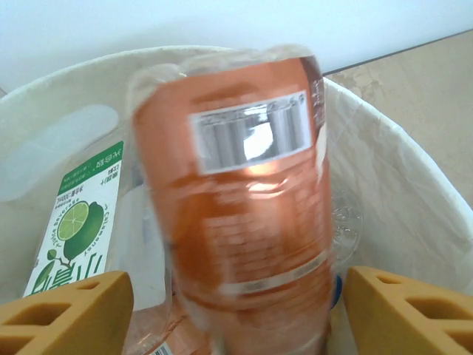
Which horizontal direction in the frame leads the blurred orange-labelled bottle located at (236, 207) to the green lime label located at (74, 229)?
left

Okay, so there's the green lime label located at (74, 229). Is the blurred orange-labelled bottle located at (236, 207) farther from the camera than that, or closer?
closer

